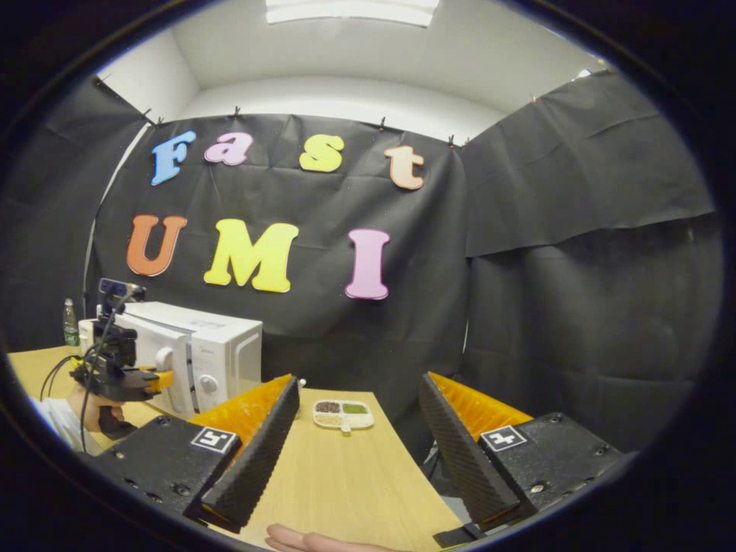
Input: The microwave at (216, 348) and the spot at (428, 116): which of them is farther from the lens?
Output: the spot at (428, 116)
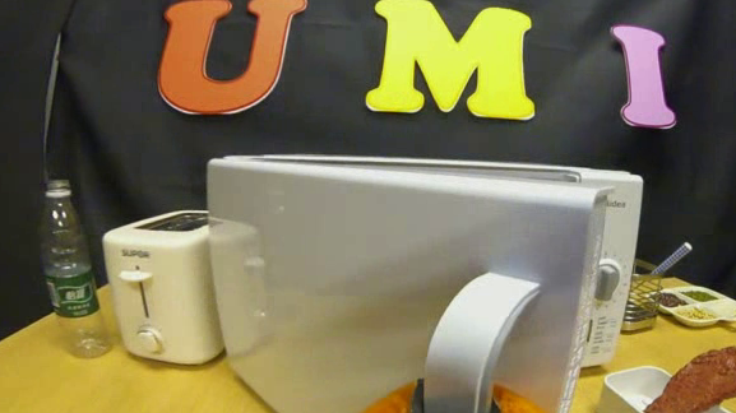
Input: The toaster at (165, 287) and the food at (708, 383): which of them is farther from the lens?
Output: the toaster
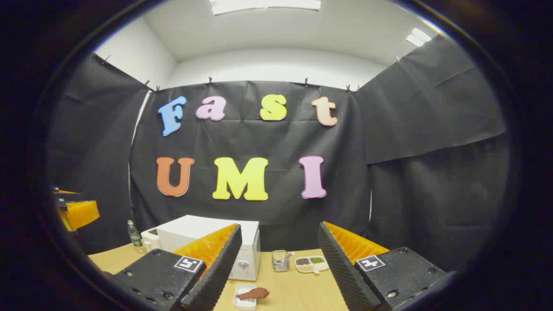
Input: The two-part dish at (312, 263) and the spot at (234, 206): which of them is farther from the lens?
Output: the spot at (234, 206)
